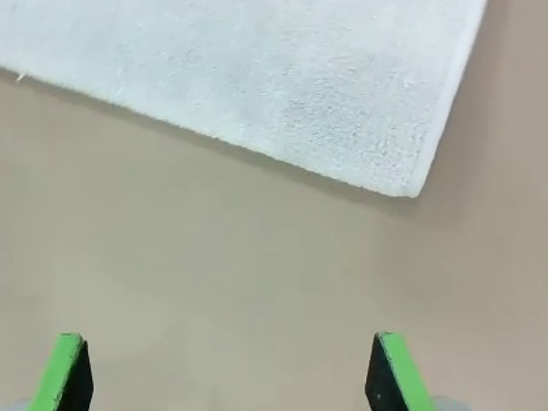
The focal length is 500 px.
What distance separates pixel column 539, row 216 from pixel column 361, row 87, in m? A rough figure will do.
roughly 0.12 m
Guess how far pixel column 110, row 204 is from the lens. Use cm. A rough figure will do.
It's roughly 29 cm from the lens.
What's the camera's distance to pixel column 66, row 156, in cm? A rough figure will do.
Roughly 29 cm.
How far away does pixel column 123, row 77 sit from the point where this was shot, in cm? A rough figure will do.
27 cm, roughly.
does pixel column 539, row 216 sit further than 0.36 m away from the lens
no
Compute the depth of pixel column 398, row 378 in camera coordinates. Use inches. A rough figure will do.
Estimated at 5 in.
